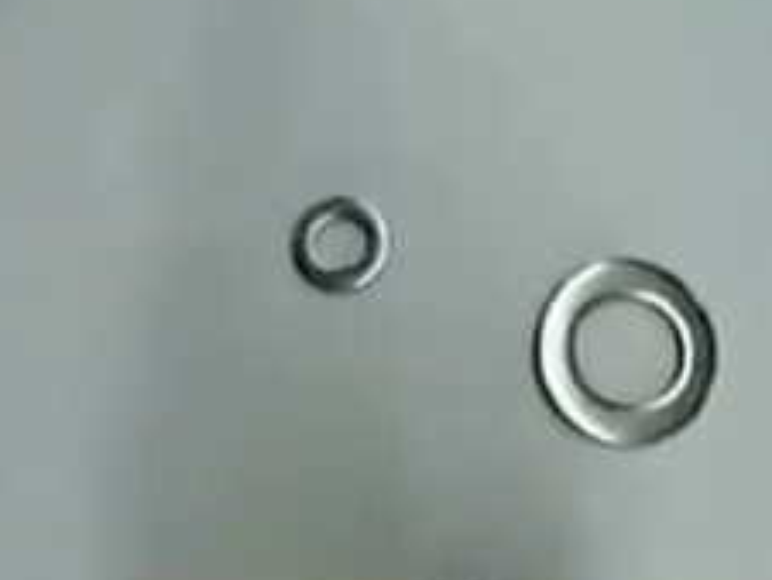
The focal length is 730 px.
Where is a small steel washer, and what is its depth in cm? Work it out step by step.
Location: (334, 214)
Endpoints: (293, 245), (389, 245)
Apparent span = 389 - 293 = 96 px
Actual span: about 1.9 cm
Distance = focal length * actual span / apparent span = 730 * 1.9 / 96 = 14.4 cm
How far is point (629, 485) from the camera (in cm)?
12.8
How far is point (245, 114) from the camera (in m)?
0.150
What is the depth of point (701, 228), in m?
0.141
